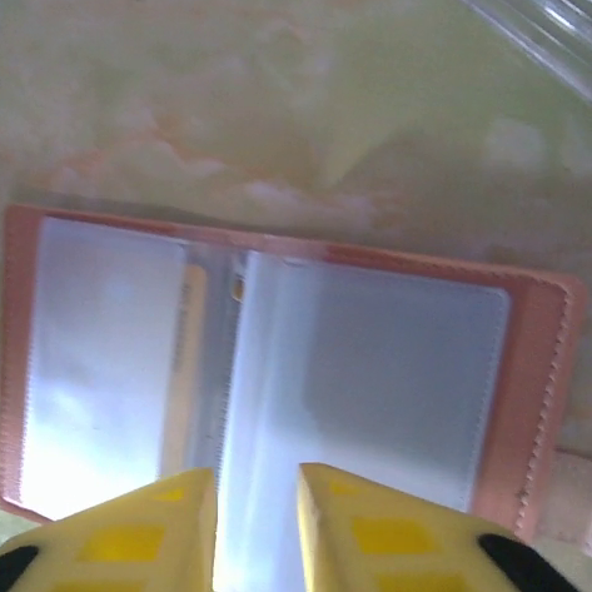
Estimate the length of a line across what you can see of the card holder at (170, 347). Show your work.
Real size ≈ 16.7 cm
Opposite edges: (1, 383), (550, 452)
Size in the image = √((550 - 1)² + (452 - 383)²) = 553 px
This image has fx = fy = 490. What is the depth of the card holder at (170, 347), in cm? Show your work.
Depth = focal length × real size / size in the image = 490 × 16.7 / 553 = 14.8 cm
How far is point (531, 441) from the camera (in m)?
0.116
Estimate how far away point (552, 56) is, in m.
0.108
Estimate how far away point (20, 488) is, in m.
0.170
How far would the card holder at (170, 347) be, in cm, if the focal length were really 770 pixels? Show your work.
Depth = focal length × real size / size in the image = 770 × 16.7 / 553 = 23.3 cm
